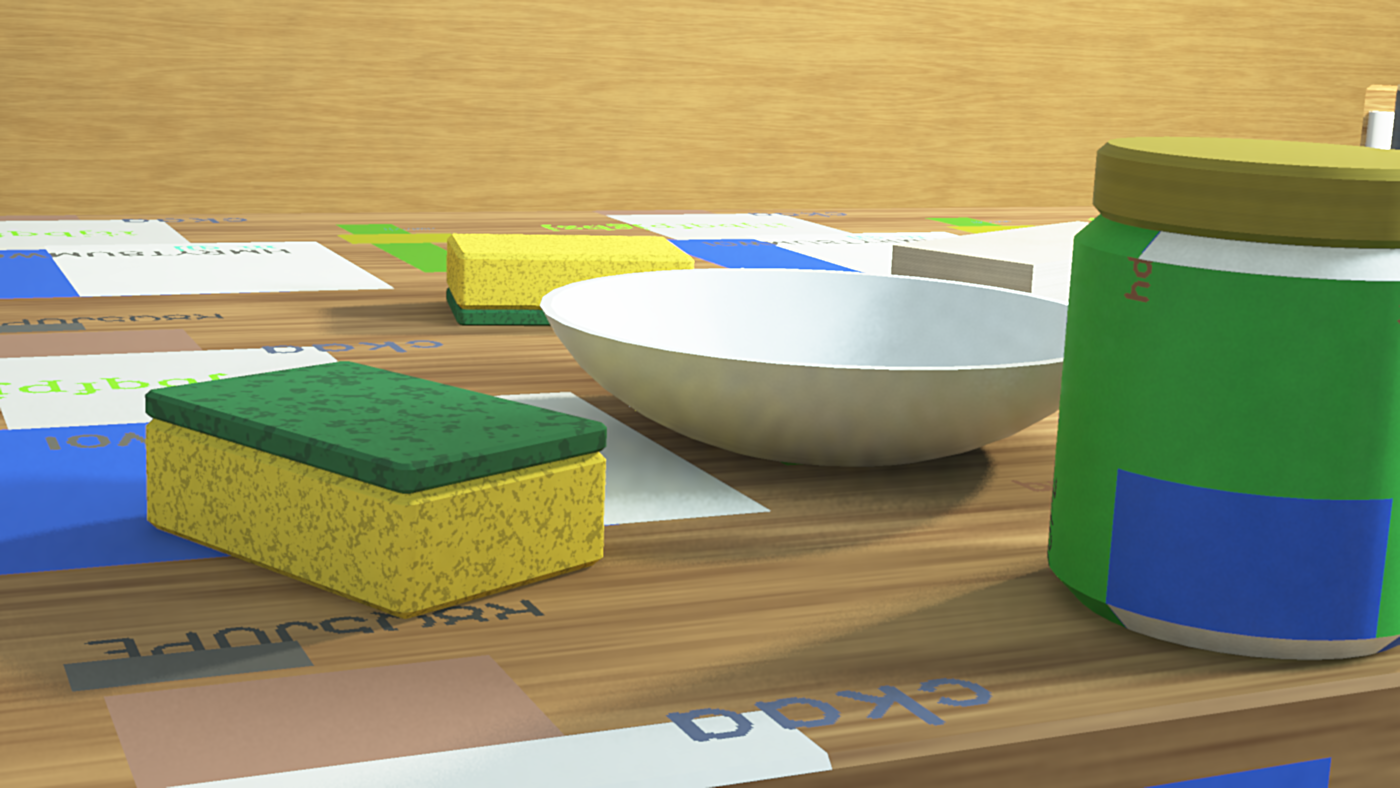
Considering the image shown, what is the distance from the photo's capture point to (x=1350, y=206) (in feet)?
1.136

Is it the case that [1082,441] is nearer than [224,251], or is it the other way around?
[1082,441]

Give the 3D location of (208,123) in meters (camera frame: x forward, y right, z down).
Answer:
(3.001, -0.782, -0.430)

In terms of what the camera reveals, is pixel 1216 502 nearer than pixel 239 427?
Yes

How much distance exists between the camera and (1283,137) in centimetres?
365.2

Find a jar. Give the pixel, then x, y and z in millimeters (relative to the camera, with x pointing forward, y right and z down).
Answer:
[1235, 397], at (354, 100, 1)

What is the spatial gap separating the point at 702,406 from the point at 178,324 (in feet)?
0.876

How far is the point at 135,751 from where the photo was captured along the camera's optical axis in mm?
301

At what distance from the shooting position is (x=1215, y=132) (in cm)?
360.1

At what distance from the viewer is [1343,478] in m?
0.354

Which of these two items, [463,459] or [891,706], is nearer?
[891,706]

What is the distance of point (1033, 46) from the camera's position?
3439 mm

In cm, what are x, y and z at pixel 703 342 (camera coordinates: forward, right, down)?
(58.8, 0.1, -1.6)

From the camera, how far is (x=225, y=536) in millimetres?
401

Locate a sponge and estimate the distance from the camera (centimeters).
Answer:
[377, 483], 36.5 centimeters

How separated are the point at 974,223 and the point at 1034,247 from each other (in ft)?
1.309

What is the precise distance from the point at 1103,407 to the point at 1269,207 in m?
0.052

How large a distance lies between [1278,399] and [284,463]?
196 mm

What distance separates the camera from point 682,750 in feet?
1.019
